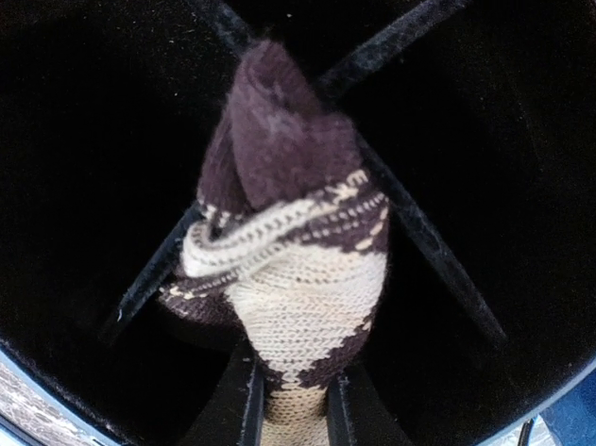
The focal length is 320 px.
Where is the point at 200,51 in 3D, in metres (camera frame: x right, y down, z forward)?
(-0.032, -0.057, 0.094)

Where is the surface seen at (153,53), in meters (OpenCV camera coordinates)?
(-0.049, -0.059, 0.093)

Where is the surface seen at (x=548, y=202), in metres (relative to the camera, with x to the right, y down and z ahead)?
(0.097, -0.008, 0.100)

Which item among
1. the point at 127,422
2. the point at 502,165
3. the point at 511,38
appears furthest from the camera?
the point at 502,165

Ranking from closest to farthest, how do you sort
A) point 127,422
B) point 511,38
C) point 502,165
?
point 127,422 < point 511,38 < point 502,165

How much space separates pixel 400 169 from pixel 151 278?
0.290 ft

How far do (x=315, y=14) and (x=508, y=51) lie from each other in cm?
7.1

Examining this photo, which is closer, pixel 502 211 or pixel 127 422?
pixel 127 422

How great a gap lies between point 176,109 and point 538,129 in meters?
0.137

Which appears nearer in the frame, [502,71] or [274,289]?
[274,289]

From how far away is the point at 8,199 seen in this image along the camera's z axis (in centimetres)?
6.7

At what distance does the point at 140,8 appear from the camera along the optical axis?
0.086m

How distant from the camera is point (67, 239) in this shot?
8.2 centimetres

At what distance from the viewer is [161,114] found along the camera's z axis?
101 mm

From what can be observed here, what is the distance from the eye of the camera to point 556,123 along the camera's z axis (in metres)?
0.093

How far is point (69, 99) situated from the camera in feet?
0.316

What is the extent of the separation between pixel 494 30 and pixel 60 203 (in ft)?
0.527

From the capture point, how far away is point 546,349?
6.5 cm

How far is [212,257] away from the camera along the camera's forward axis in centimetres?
6.2

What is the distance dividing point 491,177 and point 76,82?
0.165 m

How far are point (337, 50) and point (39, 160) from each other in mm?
108

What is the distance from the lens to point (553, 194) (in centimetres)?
10.0

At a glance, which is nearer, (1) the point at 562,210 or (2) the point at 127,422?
(2) the point at 127,422
